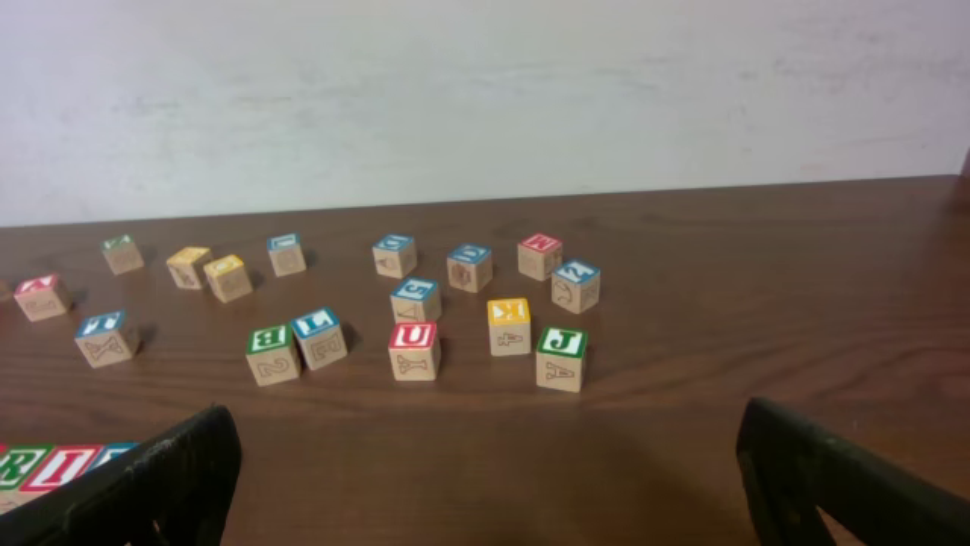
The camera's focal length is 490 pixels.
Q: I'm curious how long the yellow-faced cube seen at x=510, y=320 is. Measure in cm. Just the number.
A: 4.0
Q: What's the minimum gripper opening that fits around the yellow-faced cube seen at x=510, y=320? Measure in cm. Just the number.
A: 2.8
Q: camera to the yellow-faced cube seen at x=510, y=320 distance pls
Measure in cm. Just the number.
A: 35.4
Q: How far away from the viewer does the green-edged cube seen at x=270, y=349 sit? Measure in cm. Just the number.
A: 34.4
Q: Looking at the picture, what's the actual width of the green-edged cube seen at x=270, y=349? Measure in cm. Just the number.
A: 3.2
